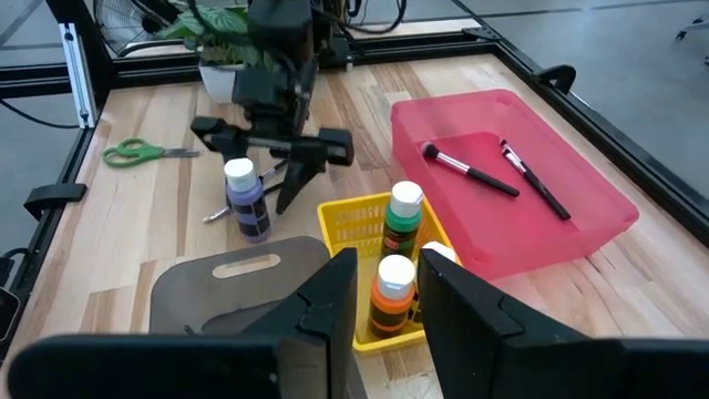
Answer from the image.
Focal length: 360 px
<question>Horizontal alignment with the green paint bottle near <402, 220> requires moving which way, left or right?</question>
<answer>right</answer>
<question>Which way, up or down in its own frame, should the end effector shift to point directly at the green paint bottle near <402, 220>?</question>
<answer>down</answer>
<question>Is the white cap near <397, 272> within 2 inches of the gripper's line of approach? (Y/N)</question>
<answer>N</answer>
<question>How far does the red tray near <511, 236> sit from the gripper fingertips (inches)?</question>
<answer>14.0 inches</answer>
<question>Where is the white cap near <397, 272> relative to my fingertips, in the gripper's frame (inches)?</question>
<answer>right: 0.8 inches, down: 3.4 inches, forward: 5.2 inches</answer>
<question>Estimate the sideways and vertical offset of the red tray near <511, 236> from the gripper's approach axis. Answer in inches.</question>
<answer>right: 6.7 inches, down: 5.2 inches</answer>
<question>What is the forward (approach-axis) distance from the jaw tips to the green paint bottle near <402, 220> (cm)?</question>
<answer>20.5 centimeters</answer>
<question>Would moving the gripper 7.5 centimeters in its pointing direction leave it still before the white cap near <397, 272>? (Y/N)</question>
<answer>Y</answer>
